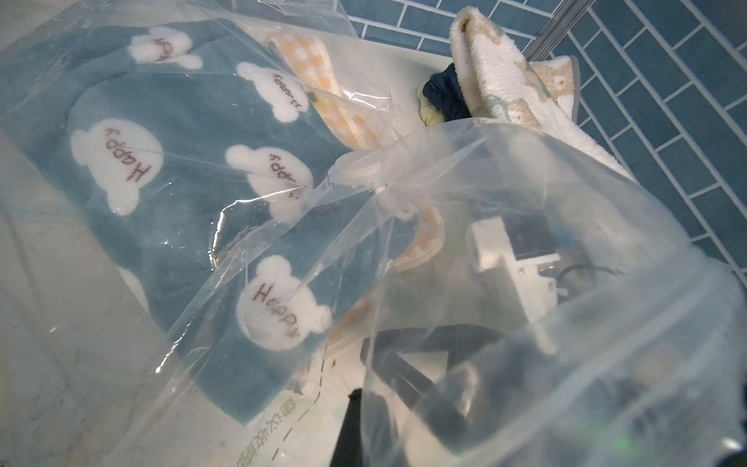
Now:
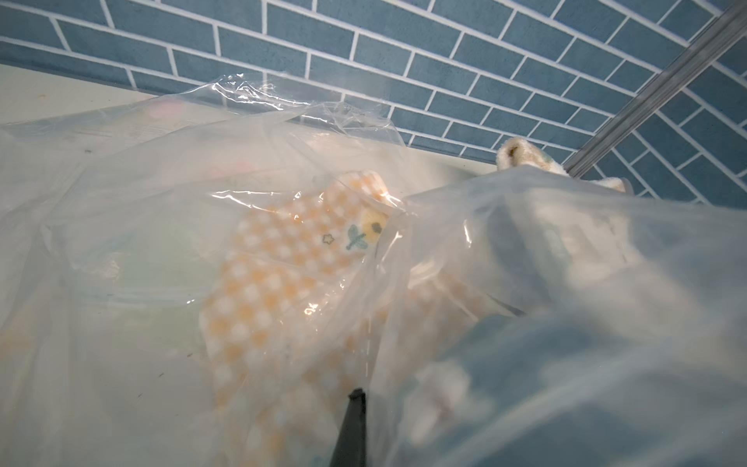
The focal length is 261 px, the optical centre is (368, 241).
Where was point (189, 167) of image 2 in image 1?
hidden
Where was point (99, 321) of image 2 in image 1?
[53, 230]
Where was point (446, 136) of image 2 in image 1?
[401, 24]
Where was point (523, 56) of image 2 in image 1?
out of view
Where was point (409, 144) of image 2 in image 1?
[362, 36]
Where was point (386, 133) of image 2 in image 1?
[337, 22]
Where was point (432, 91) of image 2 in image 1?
out of view
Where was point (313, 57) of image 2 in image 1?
out of view
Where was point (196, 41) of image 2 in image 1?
out of view
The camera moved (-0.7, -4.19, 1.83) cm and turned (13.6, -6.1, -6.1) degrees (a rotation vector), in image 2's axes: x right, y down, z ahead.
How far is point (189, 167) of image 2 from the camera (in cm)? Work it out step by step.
In image 1: hidden, so can't triangulate
Depth: about 31.0 cm
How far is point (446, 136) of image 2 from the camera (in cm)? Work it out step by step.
In image 1: (401, 24)
Lens distortion: small, but non-square pixels can throw off triangulation
Depth: about 50.1 cm
